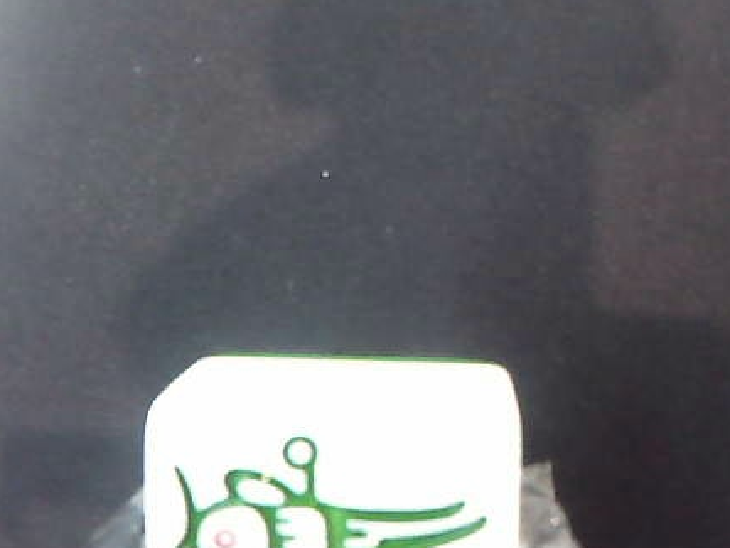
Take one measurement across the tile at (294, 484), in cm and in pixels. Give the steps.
Actual size ≈ 4.4 cm
Edge pixels: (144, 484), (520, 484)
Size in pixels = 520 - 144 = 376 px
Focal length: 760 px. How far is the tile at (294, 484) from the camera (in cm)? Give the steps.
Distance from the camera = focal length × actual size / size in pixels = 760 × 4.4 / 376 = 8.9 cm
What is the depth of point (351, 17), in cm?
17.2
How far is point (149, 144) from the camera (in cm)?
17.5
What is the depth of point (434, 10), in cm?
16.9
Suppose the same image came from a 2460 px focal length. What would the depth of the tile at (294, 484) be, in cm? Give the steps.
Distance from the camera = focal length × actual size / size in pixels = 2460 × 4.4 / 376 = 28.8 cm
